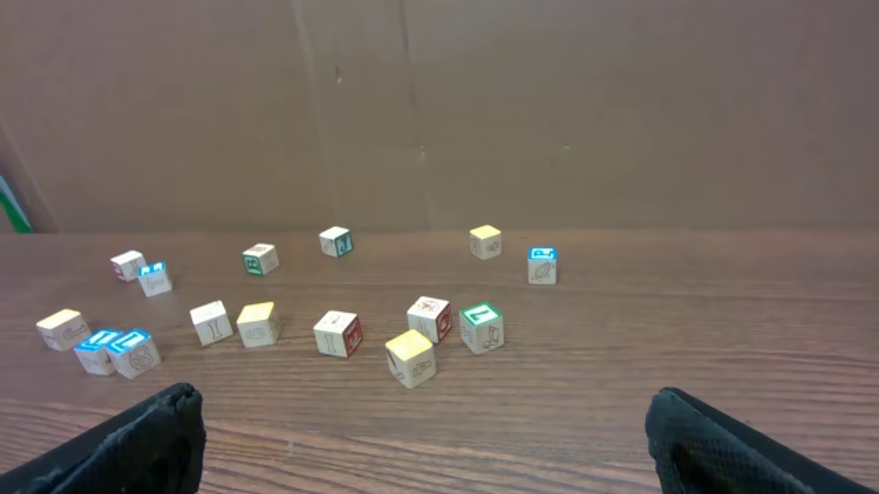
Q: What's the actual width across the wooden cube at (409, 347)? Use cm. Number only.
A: 4.1
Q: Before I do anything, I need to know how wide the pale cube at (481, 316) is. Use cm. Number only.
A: 3.6
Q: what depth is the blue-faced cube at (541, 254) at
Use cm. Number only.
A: 48.0
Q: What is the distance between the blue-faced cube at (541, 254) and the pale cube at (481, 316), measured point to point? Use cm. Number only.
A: 12.8
